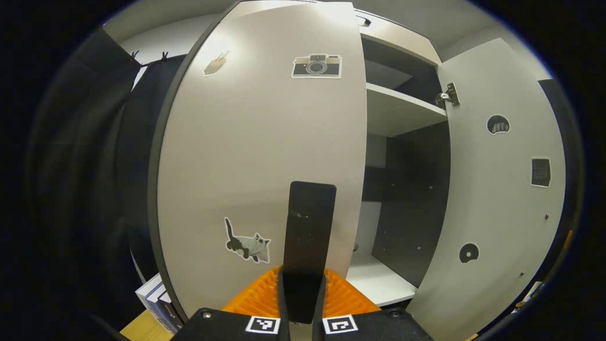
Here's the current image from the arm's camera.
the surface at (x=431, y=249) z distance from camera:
30.0 centimetres
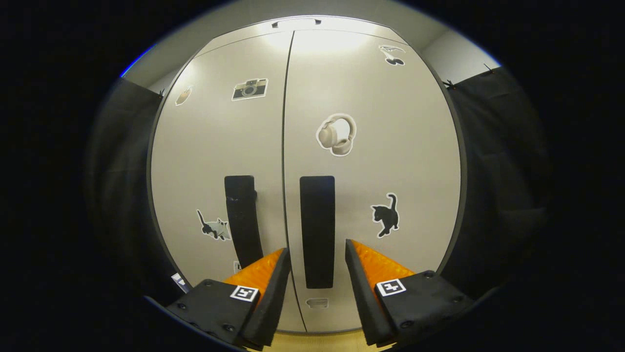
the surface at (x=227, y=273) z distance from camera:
18.8 centimetres
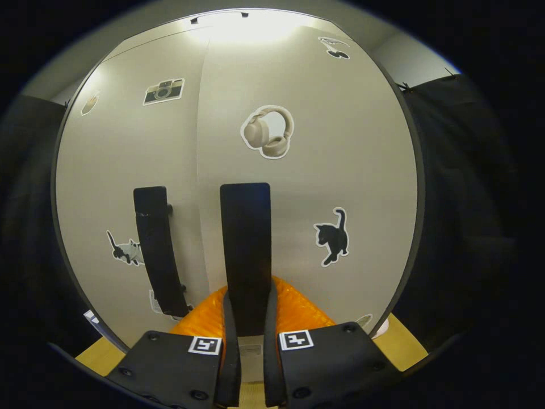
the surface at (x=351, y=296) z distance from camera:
18.0 centimetres
